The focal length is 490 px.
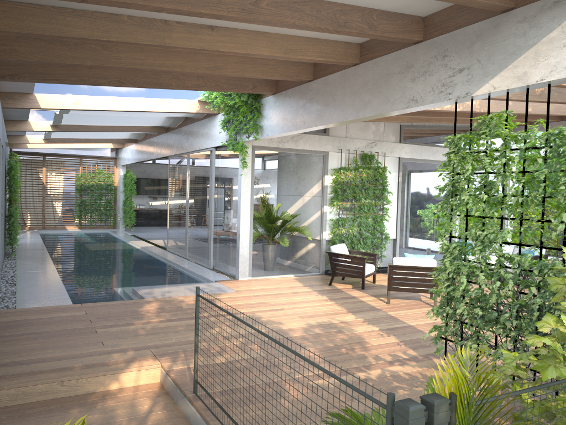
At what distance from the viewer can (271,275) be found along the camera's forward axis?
10033 mm

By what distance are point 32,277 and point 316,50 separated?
6936 mm

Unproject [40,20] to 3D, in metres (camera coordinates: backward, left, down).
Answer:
(-4.56, 2.25, -1.79)

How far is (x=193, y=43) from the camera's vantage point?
5.26 meters

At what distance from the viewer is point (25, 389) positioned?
4.27 meters

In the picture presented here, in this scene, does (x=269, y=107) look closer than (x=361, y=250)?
Yes

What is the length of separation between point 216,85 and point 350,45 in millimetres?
2490

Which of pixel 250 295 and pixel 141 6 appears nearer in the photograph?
pixel 141 6

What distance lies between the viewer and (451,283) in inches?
191

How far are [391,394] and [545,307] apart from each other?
2.81m

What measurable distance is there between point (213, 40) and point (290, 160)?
4910 mm

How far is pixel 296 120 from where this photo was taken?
7.68 meters

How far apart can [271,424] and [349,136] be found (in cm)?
798

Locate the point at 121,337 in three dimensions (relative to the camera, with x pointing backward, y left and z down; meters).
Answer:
(-5.66, 1.87, 1.44)

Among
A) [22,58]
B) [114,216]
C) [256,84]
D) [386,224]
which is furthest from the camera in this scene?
[114,216]

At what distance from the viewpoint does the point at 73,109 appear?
931 centimetres

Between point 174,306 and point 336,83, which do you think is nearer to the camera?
point 336,83

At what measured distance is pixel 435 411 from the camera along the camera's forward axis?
192cm

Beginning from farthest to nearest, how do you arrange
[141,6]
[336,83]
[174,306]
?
[174,306], [336,83], [141,6]

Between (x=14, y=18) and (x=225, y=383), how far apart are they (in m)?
3.82

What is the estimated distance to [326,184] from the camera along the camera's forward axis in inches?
414

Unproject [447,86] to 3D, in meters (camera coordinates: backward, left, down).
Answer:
(-4.98, -1.68, -1.28)

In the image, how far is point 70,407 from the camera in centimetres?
422
